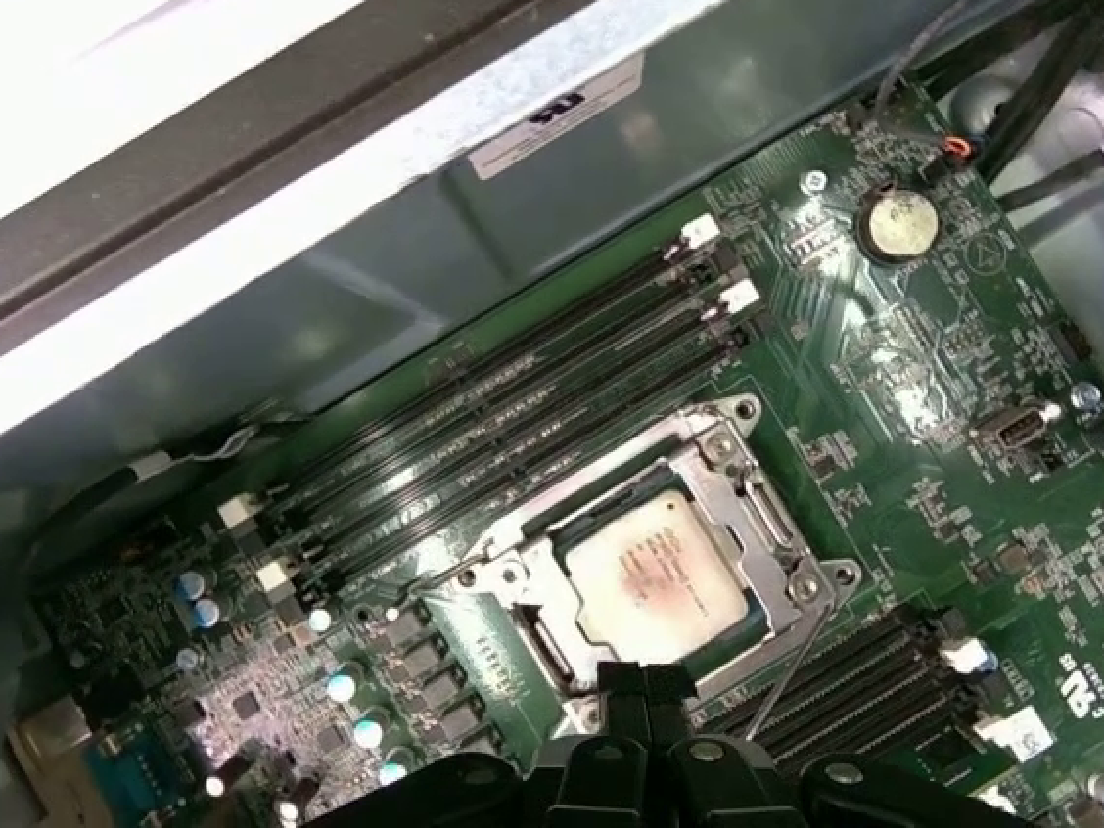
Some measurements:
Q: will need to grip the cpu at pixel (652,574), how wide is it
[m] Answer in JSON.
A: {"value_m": 0.043}
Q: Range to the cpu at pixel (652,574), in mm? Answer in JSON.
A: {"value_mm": 216}
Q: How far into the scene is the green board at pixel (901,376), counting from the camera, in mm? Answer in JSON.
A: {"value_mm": 226}
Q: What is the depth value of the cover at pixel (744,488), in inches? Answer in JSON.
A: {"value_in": 8.6}
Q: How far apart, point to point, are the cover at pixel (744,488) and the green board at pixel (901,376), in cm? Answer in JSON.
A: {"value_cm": 5.7}
